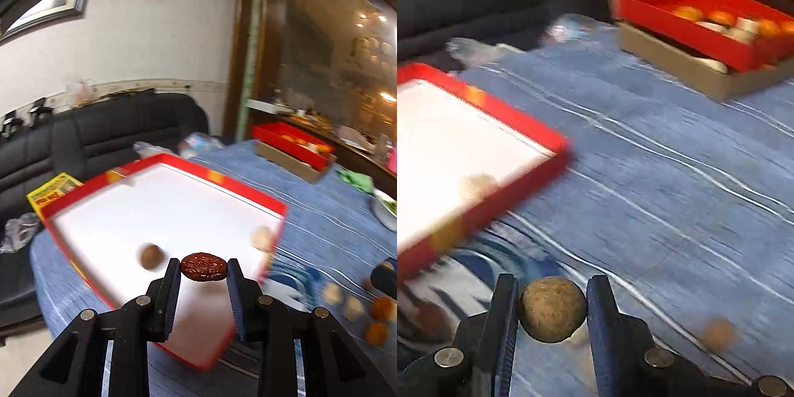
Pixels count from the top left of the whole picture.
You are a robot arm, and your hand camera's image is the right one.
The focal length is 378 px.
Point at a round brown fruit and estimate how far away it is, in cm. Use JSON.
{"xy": [552, 309], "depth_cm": 11.2}
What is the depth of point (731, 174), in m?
0.306
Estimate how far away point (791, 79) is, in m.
0.456
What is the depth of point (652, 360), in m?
0.072
